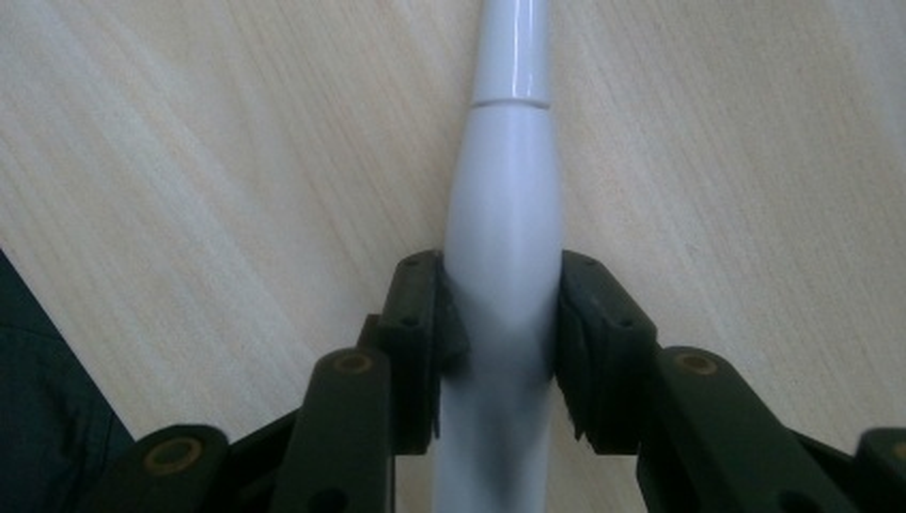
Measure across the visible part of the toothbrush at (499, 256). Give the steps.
Physical span: about 2.2 cm
Edges: (444, 254), (559, 259)
Span in the image = sqrt((559 - 444)^2 + (259 - 254)^2) = 115 px
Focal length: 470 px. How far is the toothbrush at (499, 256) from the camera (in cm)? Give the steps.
Depth = focal length * physical span / span in the image = 470 * 2.2 / 115 = 9.0 cm
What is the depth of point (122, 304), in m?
0.116
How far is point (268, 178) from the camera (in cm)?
11.1
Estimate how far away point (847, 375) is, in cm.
11.8
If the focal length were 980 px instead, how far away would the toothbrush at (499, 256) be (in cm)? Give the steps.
Depth = focal length * physical span / span in the image = 980 * 2.2 / 115 = 18.7 cm
